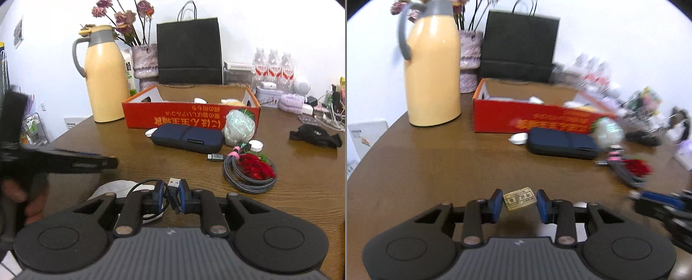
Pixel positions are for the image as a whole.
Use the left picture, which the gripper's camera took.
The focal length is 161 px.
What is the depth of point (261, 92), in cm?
49.3
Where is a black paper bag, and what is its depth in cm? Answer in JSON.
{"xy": [190, 51], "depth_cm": 52.7}
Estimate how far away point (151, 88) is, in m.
0.53
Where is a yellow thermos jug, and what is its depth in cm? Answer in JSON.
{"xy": [106, 75], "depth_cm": 40.5}
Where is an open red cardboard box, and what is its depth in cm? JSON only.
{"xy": [190, 117], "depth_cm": 34.8}
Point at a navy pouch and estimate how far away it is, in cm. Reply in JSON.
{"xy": [187, 138], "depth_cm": 29.4}
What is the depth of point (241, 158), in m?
0.22
